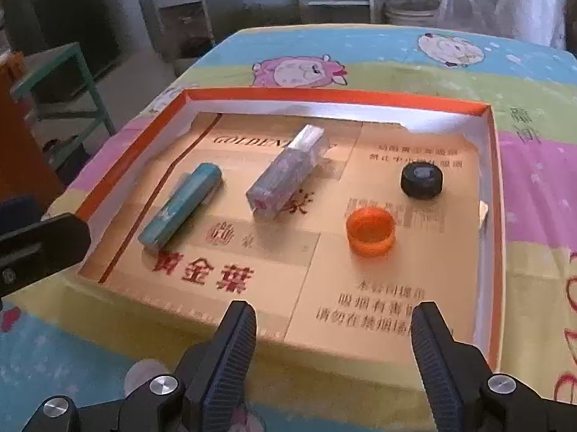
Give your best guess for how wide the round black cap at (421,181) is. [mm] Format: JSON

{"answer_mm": 29}

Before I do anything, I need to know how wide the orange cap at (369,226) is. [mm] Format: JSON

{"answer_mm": 29}

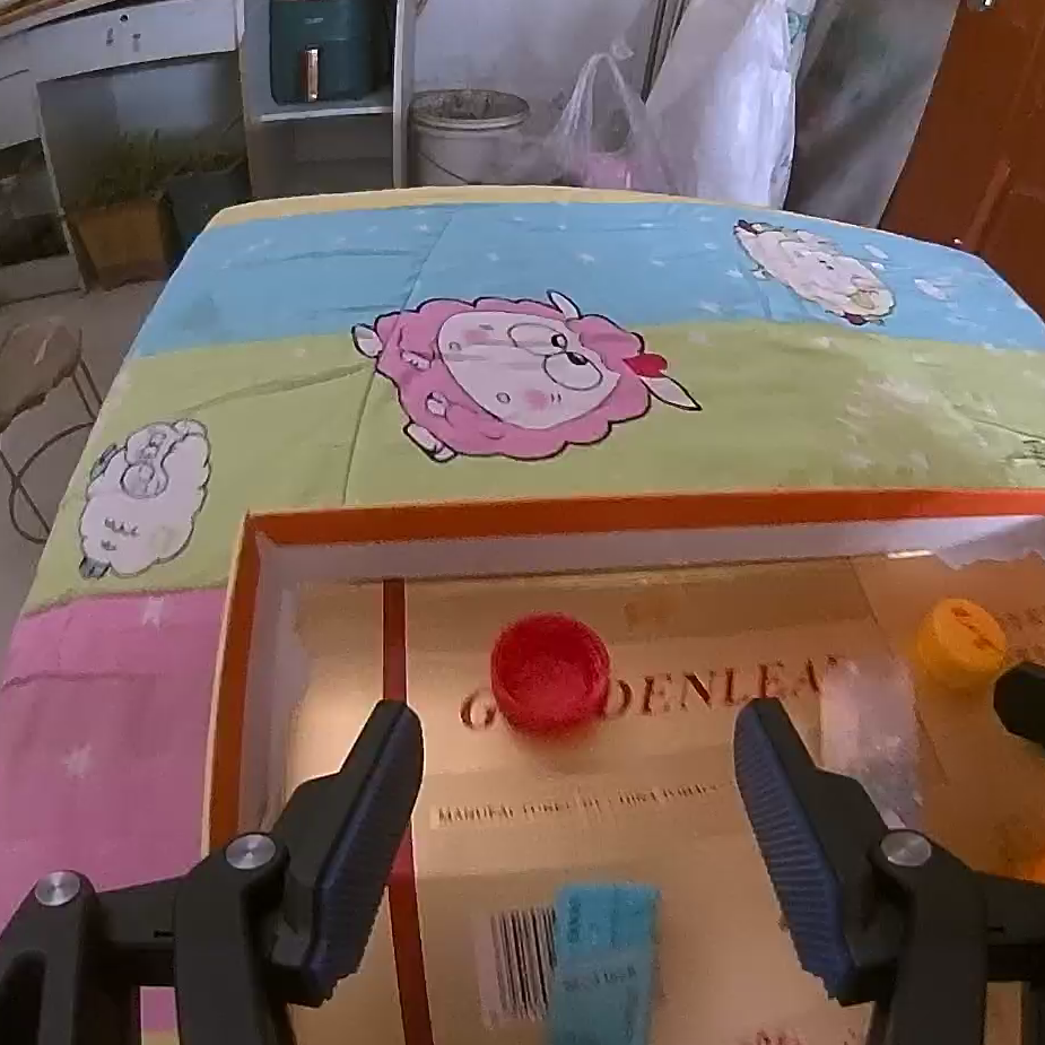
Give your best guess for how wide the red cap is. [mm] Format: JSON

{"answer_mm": 30}

